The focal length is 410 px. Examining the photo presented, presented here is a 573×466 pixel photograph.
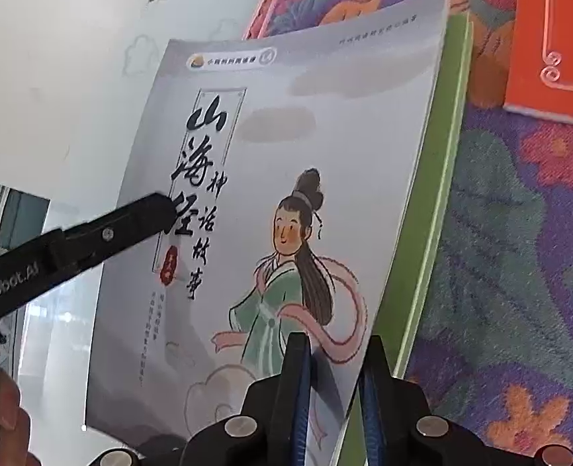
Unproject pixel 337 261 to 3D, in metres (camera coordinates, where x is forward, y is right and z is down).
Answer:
(0.131, 0.016, 0.009)

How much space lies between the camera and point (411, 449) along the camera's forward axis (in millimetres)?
71

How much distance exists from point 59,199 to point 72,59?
39.06 inches

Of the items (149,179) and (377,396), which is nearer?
(377,396)

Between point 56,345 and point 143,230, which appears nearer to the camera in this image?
point 143,230

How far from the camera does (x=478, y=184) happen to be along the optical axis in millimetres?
133

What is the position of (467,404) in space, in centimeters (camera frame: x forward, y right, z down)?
(11.7, 5.9, 5.7)

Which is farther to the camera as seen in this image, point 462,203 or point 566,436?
point 462,203

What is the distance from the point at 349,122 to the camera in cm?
14.4

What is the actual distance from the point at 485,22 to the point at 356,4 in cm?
7.8

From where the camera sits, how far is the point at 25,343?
1.524 feet

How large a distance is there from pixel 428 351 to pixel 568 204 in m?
0.070

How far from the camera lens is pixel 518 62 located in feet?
0.418

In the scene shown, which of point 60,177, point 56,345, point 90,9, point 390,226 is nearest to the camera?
point 390,226

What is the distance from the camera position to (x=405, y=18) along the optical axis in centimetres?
14.0

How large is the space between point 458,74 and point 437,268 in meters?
0.069

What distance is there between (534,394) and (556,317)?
2.6 centimetres

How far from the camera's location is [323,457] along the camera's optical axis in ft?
0.362

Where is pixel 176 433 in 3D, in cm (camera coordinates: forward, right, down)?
(17.1, -5.4, 9.3)

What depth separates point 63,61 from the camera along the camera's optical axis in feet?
3.733

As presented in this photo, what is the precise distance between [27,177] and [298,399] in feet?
4.657

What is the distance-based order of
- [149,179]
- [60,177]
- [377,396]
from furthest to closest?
[60,177] → [149,179] → [377,396]

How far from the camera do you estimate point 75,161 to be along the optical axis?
1.476ft
